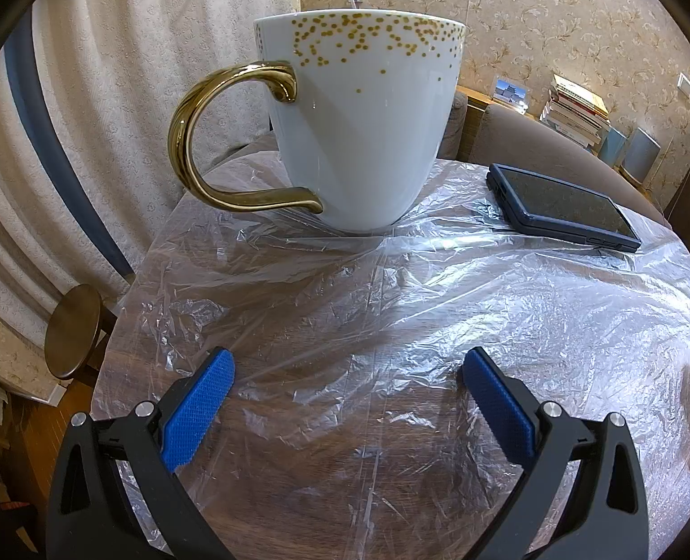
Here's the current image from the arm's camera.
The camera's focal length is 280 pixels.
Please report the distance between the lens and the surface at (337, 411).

The depth is 99 mm.

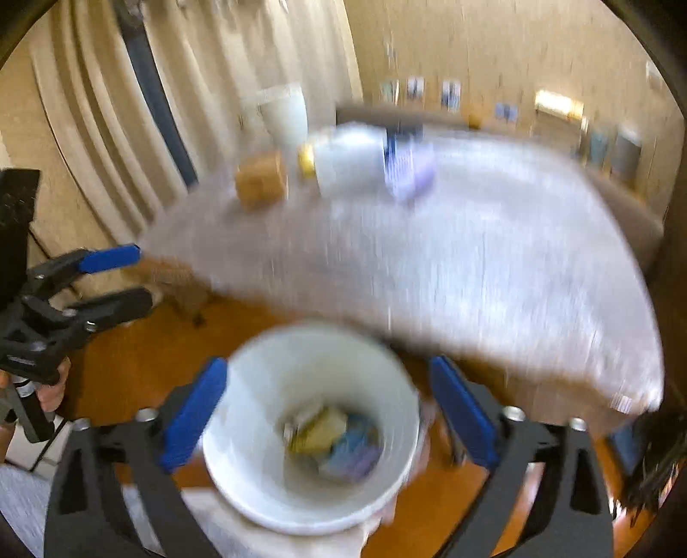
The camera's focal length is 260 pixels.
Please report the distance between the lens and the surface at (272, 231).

The depth is 287 mm.

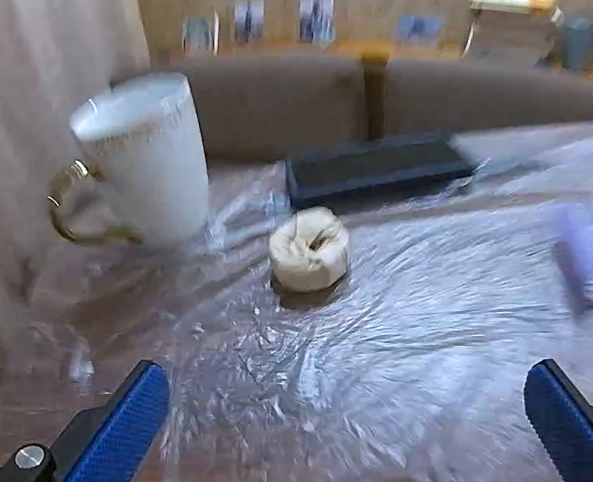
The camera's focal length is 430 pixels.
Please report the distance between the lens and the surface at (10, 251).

The depth is 1133 mm.

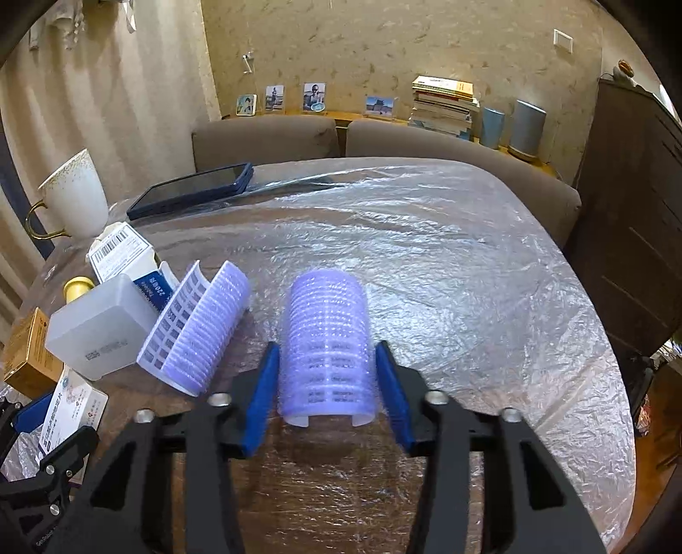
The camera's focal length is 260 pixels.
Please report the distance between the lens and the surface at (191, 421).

The depth is 64 mm.

